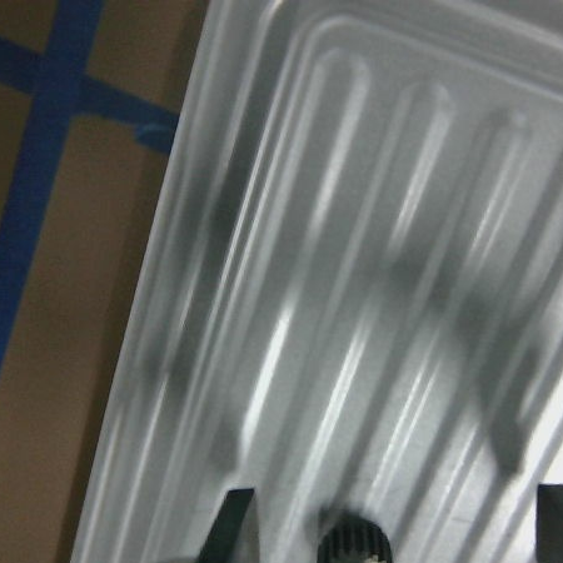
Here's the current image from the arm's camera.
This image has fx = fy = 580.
(1) Checking alignment with the ribbed metal tray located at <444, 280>: does the arm go left or right?
Solution: right
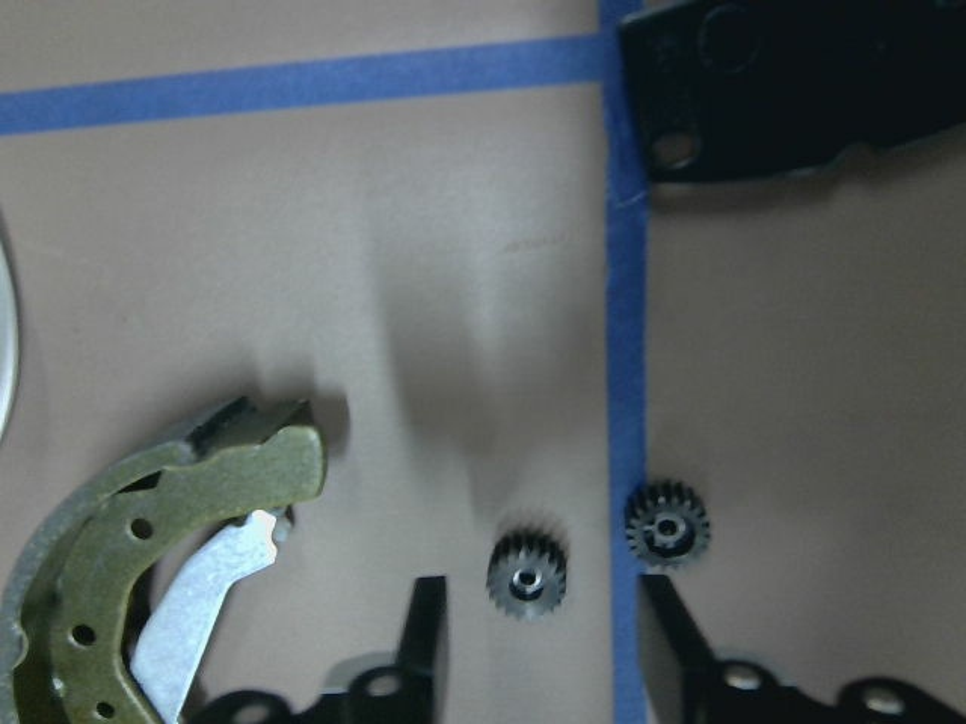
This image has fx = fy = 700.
(2) Checking alignment with the bearing gear located at <666, 516>: does the arm go left or right?
Solution: right
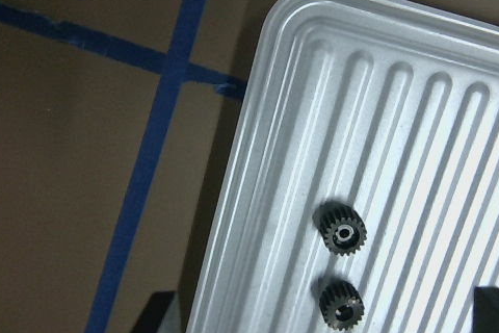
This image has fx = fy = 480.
(3) Checking alignment with the ribbed metal tray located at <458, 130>: does the arm go left or right?
Solution: right
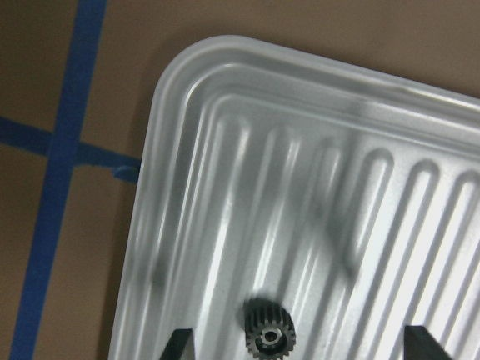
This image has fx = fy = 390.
(4) Checking alignment with the ribbed metal tray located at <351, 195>: does the arm go left or right?
Solution: right
